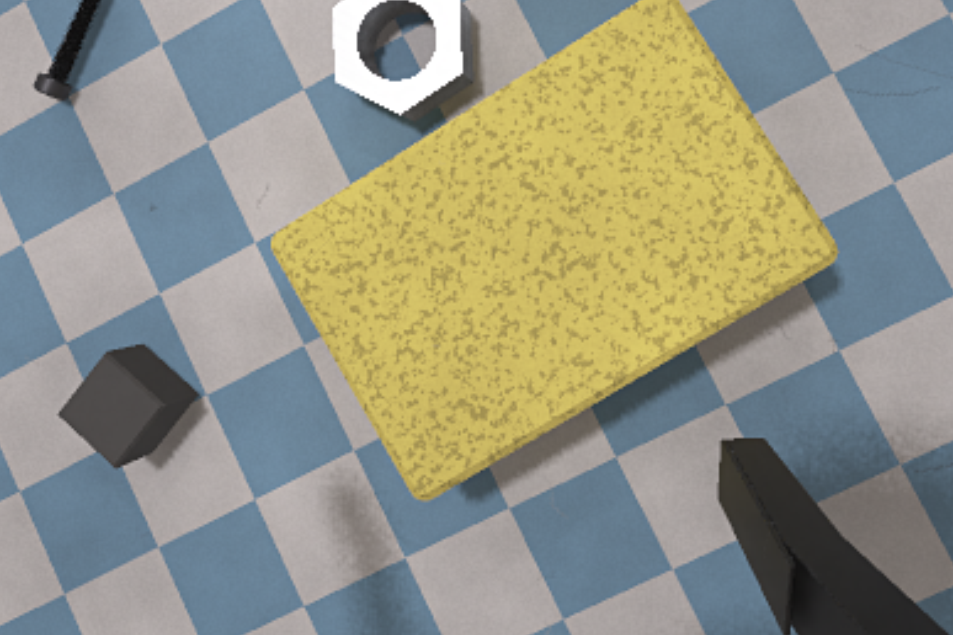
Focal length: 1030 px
(1) gripper pushed 2.1 in where it points... still short of the sponge near column 550, row 244? Answer yes or no.
Solution: Yes.
(2) gripper pushed 8 in where it points... still short of the cube near column 126, row 404? Answer yes or no.
Solution: No.
(3) gripper pushed 8 in where it points... still short of the nut? Answer yes or no.
Solution: No.
